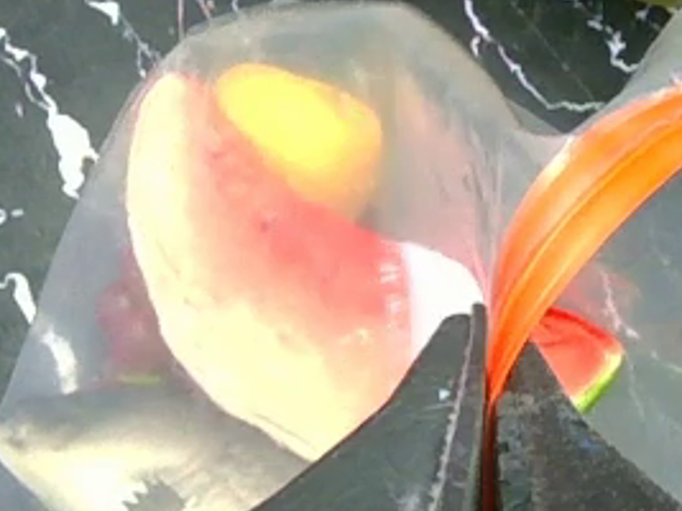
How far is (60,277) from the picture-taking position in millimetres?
373

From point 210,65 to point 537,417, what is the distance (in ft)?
0.985

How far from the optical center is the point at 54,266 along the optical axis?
374 millimetres

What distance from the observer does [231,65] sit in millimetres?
392

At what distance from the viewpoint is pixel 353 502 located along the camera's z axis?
9.0 centimetres

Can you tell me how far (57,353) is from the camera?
1.205ft

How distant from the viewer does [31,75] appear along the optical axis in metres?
0.392

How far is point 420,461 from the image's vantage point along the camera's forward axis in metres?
0.099

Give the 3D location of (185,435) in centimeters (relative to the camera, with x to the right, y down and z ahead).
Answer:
(-4.7, 5.6, 35.9)

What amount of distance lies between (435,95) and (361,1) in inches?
1.75

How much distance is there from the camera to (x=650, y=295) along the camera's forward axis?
377 millimetres

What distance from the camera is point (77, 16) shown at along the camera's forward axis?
0.399 m

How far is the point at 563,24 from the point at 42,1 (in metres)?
0.186

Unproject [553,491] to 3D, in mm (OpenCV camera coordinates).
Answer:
(17, 19, 89)

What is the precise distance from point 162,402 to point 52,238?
0.212 feet

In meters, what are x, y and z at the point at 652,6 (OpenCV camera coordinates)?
(0.120, -0.096, 0.408)
